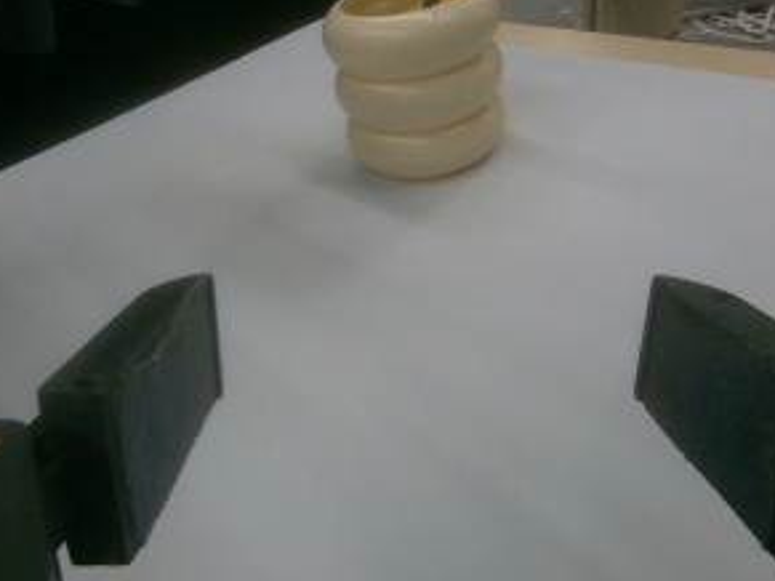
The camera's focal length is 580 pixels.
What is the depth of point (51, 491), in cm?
6.3
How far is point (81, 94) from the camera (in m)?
0.512
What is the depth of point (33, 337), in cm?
30.5
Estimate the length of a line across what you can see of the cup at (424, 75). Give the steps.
Real size ≈ 9.3 cm
Edge pixels: (336, 75), (499, 75)
Size in the image = 499 - 336 = 163 px
